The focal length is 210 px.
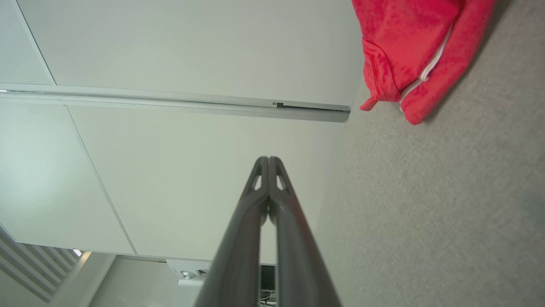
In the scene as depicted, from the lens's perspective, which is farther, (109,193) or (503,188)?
(109,193)

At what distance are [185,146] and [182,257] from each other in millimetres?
856

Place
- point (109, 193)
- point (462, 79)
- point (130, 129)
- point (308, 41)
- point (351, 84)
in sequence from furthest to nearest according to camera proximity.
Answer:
point (109, 193)
point (130, 129)
point (351, 84)
point (308, 41)
point (462, 79)

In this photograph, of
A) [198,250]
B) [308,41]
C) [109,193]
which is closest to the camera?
[308,41]

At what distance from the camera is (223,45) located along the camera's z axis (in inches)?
23.82

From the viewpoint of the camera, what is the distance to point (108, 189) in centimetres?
95.4

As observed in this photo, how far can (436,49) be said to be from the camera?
0.522 ft

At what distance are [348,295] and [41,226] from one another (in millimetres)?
1608

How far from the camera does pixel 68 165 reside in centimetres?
87.0

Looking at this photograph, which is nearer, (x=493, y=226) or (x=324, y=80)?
(x=493, y=226)

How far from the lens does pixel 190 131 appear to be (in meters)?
0.772

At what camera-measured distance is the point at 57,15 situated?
21.05 inches

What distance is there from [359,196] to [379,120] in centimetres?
11.7

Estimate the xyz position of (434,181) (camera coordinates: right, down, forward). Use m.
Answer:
(0.138, 0.025, 0.173)

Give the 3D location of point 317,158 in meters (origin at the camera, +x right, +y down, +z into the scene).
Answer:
(0.186, 0.026, 0.838)

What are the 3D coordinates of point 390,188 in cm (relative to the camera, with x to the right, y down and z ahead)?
(13.3, 4.1, 23.2)

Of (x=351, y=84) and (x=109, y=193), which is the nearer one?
(x=351, y=84)

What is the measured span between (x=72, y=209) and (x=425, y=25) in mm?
1496

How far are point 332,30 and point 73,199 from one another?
1.340 metres

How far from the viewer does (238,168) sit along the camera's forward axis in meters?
0.872

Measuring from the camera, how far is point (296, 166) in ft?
2.831

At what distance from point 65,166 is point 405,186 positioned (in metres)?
1.225

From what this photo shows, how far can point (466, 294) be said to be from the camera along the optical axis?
137mm
